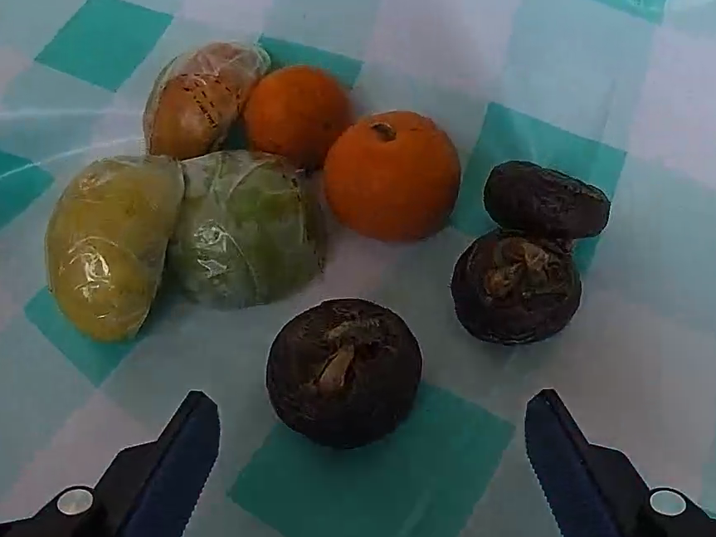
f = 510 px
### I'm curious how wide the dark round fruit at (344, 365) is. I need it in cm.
Just about 3.8 centimeters.

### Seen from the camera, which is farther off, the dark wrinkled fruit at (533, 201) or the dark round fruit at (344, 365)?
The dark wrinkled fruit.

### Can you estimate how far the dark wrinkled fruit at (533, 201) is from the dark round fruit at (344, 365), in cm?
Best guess: 7.5 centimeters.

